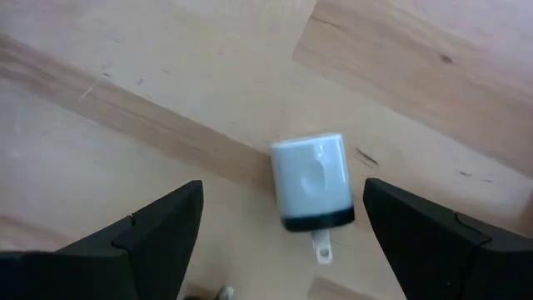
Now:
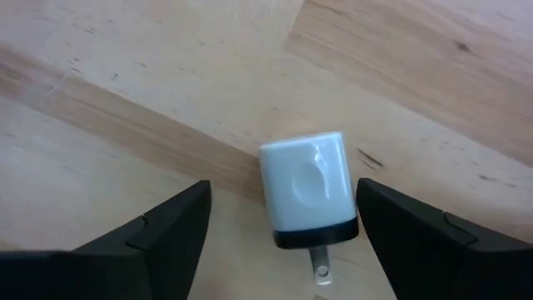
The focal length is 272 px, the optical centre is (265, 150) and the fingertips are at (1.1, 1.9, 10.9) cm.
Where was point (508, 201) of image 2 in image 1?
[485, 194]
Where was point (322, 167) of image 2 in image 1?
[324, 163]
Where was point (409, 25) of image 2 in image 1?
[399, 38]
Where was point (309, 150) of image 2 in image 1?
[314, 149]
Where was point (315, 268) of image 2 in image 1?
[316, 249]
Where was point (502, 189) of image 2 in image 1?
[481, 184]
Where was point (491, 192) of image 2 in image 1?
[472, 187]
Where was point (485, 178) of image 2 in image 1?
[465, 174]
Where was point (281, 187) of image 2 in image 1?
[289, 180]
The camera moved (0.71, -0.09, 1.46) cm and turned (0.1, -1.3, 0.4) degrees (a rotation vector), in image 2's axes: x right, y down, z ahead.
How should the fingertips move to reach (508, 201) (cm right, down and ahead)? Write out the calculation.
In image 1: (485, 194)
Lens distortion: small
With the camera's turn undone = (485, 194) rotated by (-0.1, 1.3, -0.4) degrees = (496, 194)
Parallax in x = 496 − 508 = -12 px
Pixels from centre = 496 − 265 = 231 px
Depth = (focal length × move right − pixels from centre × move ahead) / parallax = (272 × 0.71 − 231 × 1.46) / (-12) = (193.12 − 337.26) / (-12) = -144.14 / (-12) = 12.0 cm
Right of the camera ≈ 10.9 cm
Down from the camera ≈ 2.3 cm
From the fingertips = (right, down, depth) − fingertips = (10.9, 2.3, 12.0) − (1.1, 1.9, 10.9) = (9.8, 0.4, 1.1) cm
Between the fingers? no
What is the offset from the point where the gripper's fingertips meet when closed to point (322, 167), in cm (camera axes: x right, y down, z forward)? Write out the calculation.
In image 1: (324, 163)
Lens distortion: small
With the camera's turn undone = (324, 163) rotated by (-0.1, 1.3, -0.4) degrees = (331, 163)
Parallax in x = 331 − 322 = 9 px, too small to triangulate
Depth ≈ 9.1 cm
Right of the camera = (x − centre x) × depth / focal length = (322 − 265) × 9.1 / 272 = 1.9 cm
Down from the camera = (y − centre y) × depth / focal length = (167 − 150) × 9.1 / 272 = 0.6 cm
From the fingertips = (right, down, depth) − fingertips = (1.9, 0.6, 9.1) − (1.1, 1.9, 10.9) = (0.8, -1.3, -1.8) cm
Between the fingers? maybe
